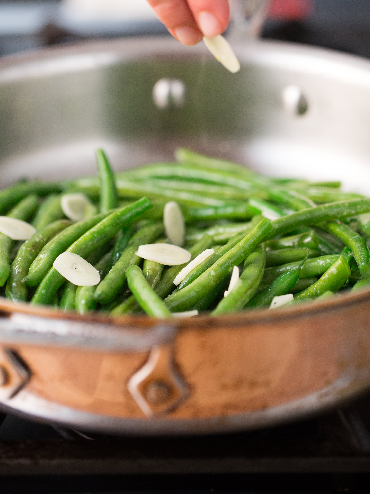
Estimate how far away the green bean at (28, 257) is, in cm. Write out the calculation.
Endpoints: (60, 219), (12, 300)
Physical size: about 3.8 cm
Apparent size = sqrt((60 - 12)^2 + (300 - 219)^2) = 94 px
Focal length: about 1880 px
Distance = focal length * physical size / apparent size = 1880 * 3.8 / 94 = 76.0 cm
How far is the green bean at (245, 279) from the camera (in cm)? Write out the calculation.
Endpoints: (263, 242), (218, 314)
Physical size: about 3.3 cm
Apparent size = sqrt((263 - 218)^2 + (314 - 242)^2) = 85 px
Distance = focal length * physical size / apparent size = 1880 * 3.3 / 85 = 73.0 cm
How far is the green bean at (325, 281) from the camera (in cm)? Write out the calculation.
Endpoints: (295, 298), (343, 256)
Physical size: about 2.6 cm
Apparent size = sqrt((343 - 295)^2 + (298 - 256)^2) = 64 px
Distance = focal length * physical size / apparent size = 1880 * 2.6 / 64 = 76.4 cm
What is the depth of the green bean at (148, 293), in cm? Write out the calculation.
Endpoints: (128, 267), (164, 318)
Physical size: about 2.5 cm
Apparent size = sqrt((164 - 128)^2 + (318 - 267)^2) = 62 px
Distance = focal length * physical size / apparent size = 1880 * 2.5 / 62 = 75.8 cm
